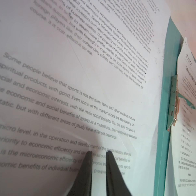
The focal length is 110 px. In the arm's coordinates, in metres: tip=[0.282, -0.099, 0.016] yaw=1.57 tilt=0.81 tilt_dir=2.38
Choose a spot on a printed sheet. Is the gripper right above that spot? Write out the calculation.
Printed sheet: at (58, 84)
Spot straight below the gripper: (91, 156)
Gap right in the image ≈ -0.031 m
Gap up in the image ≈ 0.058 m
Image right, in the arm's axes = (cos(yaw), sin(yaw)) = (cos(1.57), sin(1.57)) = (0.001, 1.000)
Image up, in the arm's axes = (-sin(yaw), cos(yaw)) = (-1.000, 0.001)
Move = gap right * image right + gap up * image up = -0.031 * (0.001, 1.000) + 0.058 * (-1.000, 0.001) = (-0.058, -0.031) m
Target = tip + move = (0.282, -0.099) + (-0.058, -0.031) = (0.224, -0.130) m
Length of the move = sqrt((-0.058)^2 + (-0.031)^2) = 0.066 m
Lined up (within 0.02 m)? 0.066 >= 0.02, so no
